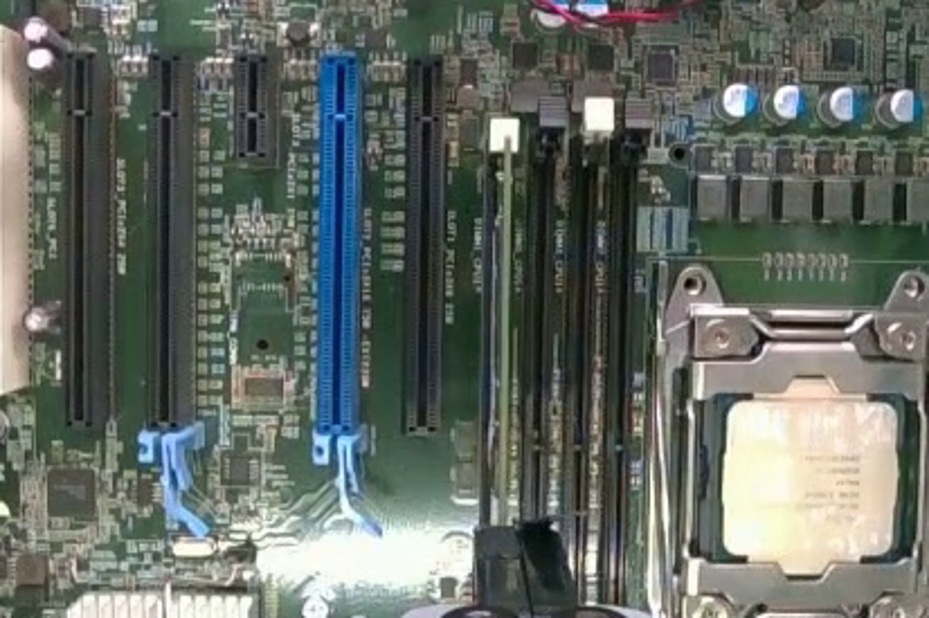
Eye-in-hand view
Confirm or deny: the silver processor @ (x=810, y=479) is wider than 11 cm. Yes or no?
no
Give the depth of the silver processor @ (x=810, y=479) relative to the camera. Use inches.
approximately 8.6 in
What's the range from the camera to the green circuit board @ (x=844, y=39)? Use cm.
approximately 21.9 cm
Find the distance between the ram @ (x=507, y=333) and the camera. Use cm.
approximately 21.8 cm
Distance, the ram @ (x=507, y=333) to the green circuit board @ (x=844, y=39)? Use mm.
approximately 111 mm
